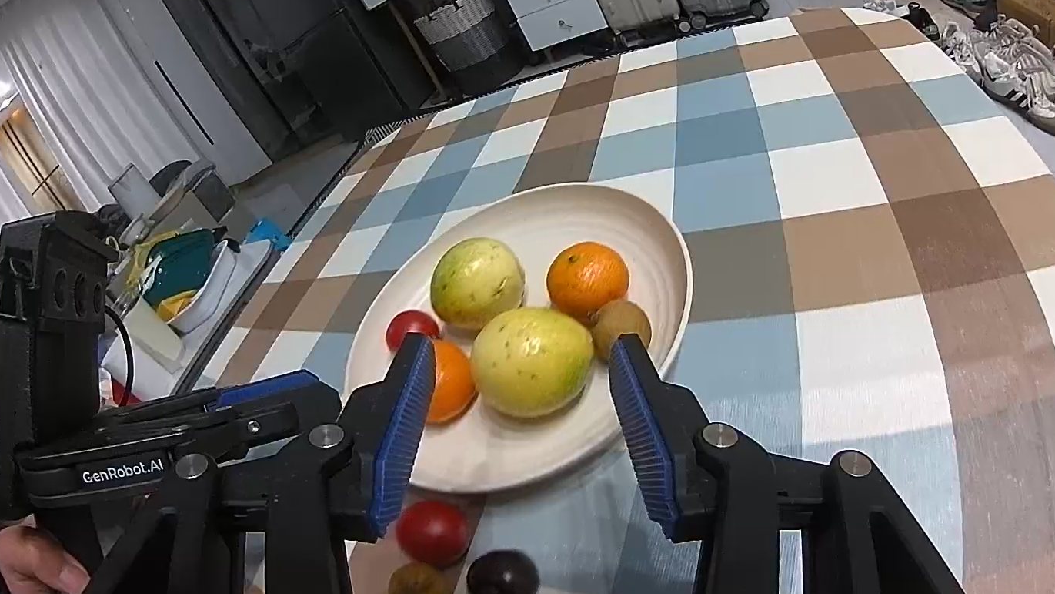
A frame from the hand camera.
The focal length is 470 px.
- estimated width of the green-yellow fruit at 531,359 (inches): 2
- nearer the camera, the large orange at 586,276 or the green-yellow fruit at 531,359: green-yellow fruit
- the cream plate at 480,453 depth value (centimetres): 22
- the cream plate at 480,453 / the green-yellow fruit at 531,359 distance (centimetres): 7
